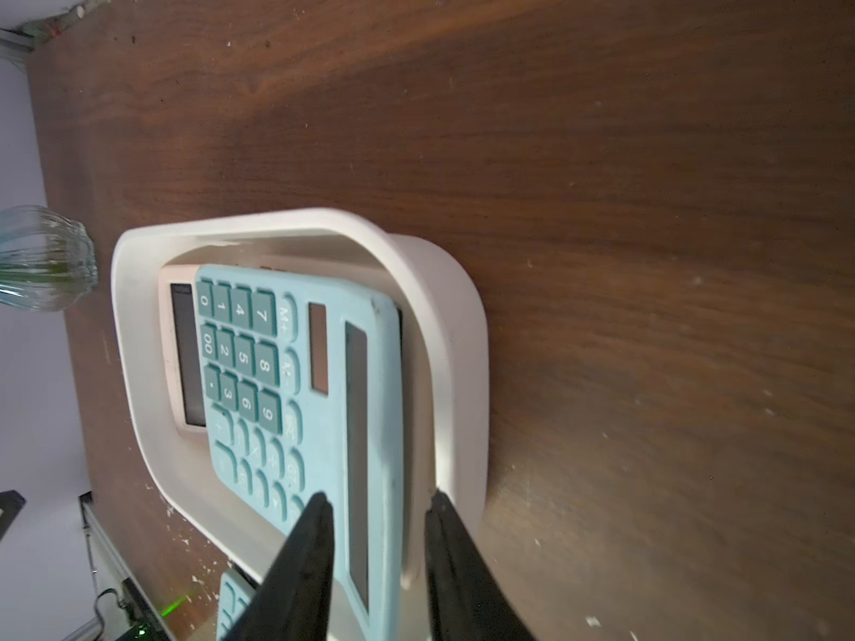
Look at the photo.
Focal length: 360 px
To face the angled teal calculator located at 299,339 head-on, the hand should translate 3.1 cm left and 1.5 cm up.
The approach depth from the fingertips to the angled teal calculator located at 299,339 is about 5.9 cm.
